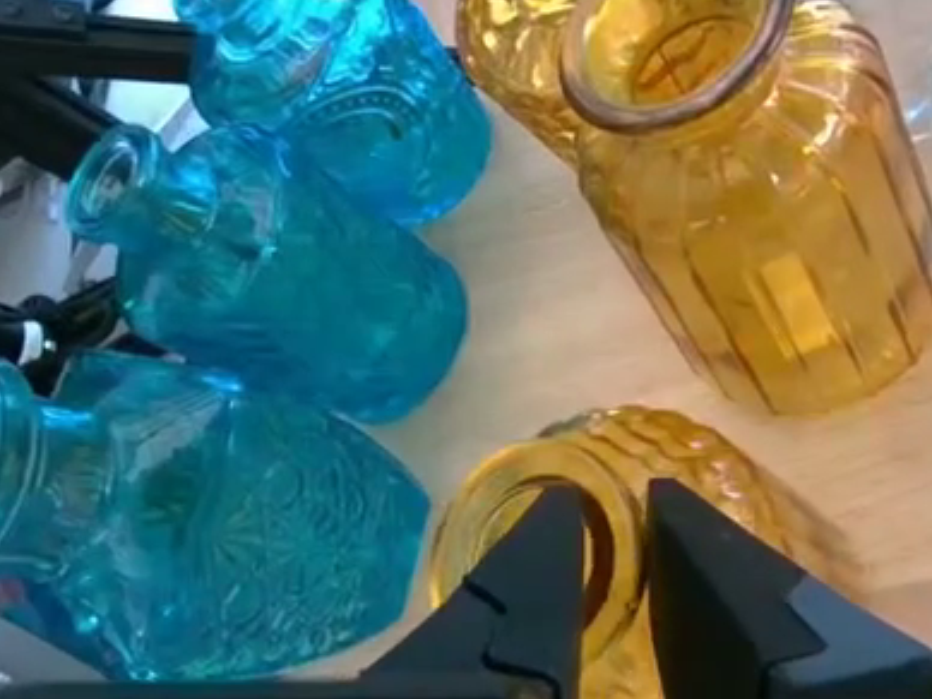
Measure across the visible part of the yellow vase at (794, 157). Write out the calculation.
Actual size ≈ 5.4 cm
Edges: (601, 222), (902, 122)
Apparent size = √((902 − 601)² + (222 − 122)²) = 317 px
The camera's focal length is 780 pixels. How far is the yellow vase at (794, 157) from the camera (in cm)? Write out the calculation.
Depth = focal length × actual size / apparent size = 780 × 5.4 / 317 = 13.3 cm
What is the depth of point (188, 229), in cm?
18.8
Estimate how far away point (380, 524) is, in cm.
20.9
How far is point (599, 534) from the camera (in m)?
0.097
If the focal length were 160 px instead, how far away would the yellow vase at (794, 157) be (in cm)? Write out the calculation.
Depth = focal length × actual size / apparent size = 160 × 5.4 / 317 = 2.7 cm
